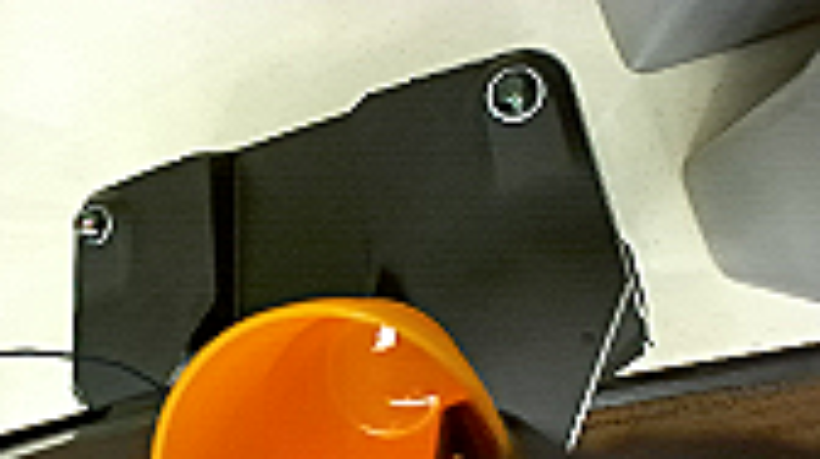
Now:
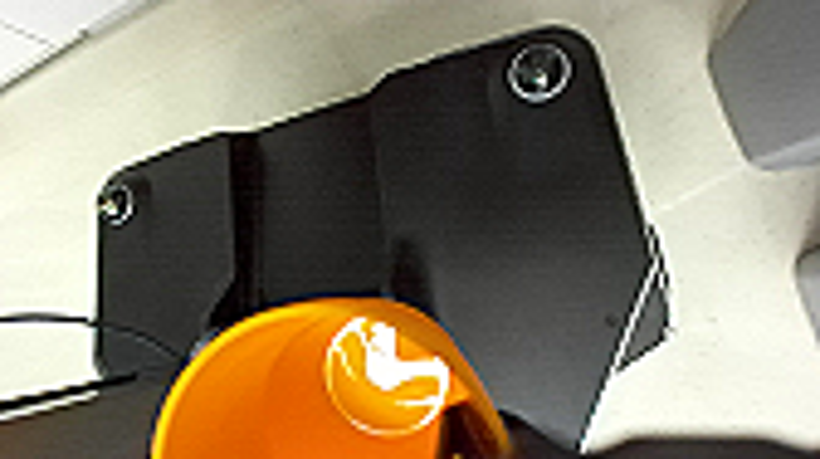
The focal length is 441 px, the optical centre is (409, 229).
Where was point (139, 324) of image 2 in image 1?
[117, 353]
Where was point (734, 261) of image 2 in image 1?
[710, 274]
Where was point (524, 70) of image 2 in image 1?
[500, 92]
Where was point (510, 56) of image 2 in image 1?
[486, 79]
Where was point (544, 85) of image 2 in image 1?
[519, 105]
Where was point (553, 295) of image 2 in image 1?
[533, 312]
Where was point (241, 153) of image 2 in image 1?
[222, 173]
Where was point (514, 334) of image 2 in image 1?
[495, 352]
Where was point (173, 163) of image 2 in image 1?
[154, 183]
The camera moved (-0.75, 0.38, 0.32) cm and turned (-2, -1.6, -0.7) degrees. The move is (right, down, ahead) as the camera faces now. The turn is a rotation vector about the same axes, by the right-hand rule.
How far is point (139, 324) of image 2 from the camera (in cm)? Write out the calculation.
Match in image 1: (117, 353)
Lens distortion: small
Without the rotation = (117, 353) rotated by (2, 1.6, 0.7) degrees = (136, 331)
Shift in y = 331 - 324 = 7 px, too small to triangulate
Estimated depth ~ 53.9 cm
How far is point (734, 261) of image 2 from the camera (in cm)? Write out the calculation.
Match in image 1: (710, 274)
Lens distortion: small
Without the rotation = (710, 274) rotated by (2, 1.6, 0.7) degrees = (727, 263)
Shift in x = 727 - 734 = -7 px, too small to triangulate
Estimated depth ~ 60.0 cm
